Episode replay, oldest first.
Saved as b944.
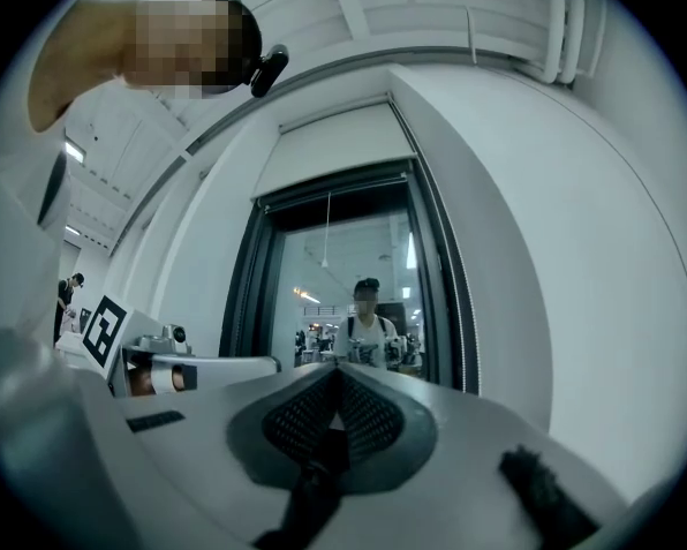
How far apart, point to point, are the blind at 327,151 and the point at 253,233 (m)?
0.509 meters
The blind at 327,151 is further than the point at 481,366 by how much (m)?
0.417 meters
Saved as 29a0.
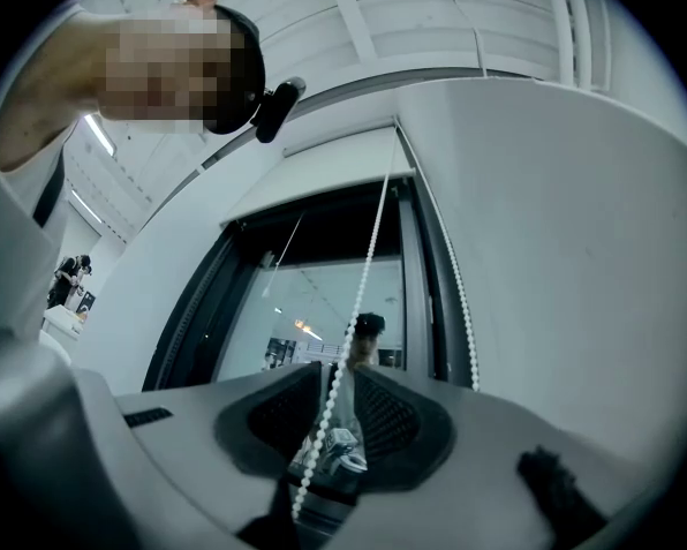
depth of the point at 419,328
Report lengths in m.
0.242 meters
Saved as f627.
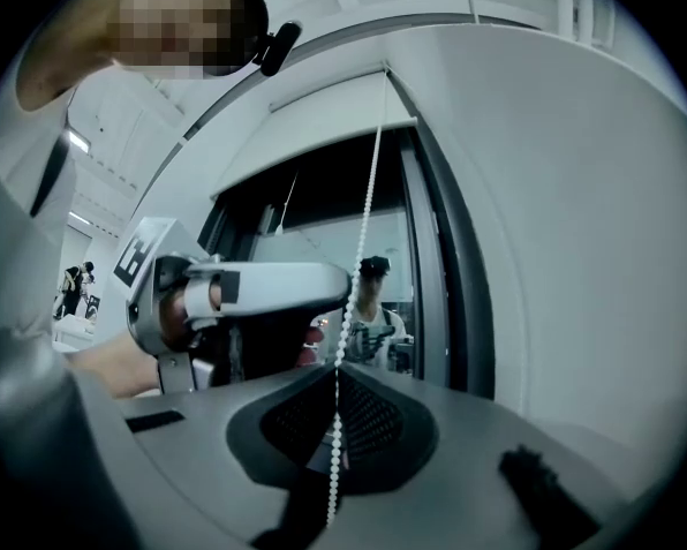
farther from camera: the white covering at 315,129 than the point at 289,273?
yes
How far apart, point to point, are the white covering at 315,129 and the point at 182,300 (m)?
0.621 meters
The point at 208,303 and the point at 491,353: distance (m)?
0.266 meters
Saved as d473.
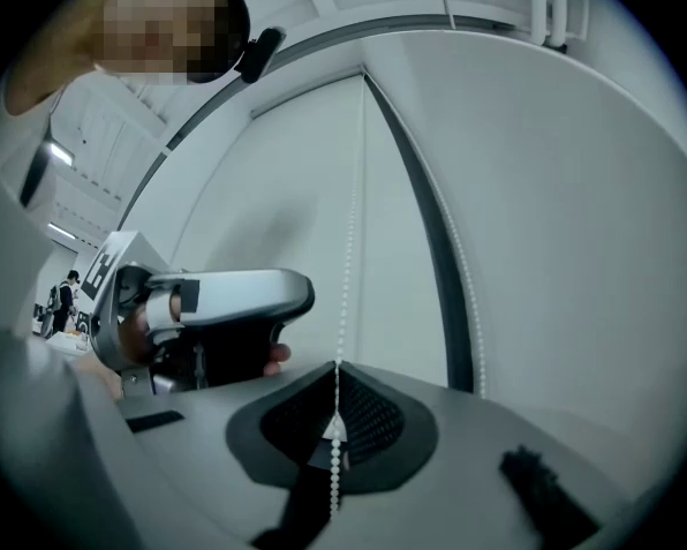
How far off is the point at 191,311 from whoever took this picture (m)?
0.075 meters
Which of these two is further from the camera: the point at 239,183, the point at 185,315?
the point at 239,183
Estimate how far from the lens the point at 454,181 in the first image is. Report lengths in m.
0.355 meters
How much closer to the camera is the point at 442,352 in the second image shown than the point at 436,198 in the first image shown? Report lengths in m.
0.274 meters
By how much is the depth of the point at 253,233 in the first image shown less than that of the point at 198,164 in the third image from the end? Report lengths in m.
0.533 meters
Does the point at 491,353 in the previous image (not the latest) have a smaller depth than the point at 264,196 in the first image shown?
yes
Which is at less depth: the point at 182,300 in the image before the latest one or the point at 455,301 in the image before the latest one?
the point at 182,300 in the image before the latest one
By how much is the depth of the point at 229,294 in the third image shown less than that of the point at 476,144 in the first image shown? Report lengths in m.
0.147 meters
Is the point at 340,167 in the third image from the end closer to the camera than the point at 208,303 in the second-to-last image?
no
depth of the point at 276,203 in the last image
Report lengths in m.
0.339 meters
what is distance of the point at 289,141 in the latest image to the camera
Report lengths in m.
0.460 meters
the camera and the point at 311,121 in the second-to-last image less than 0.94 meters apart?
yes
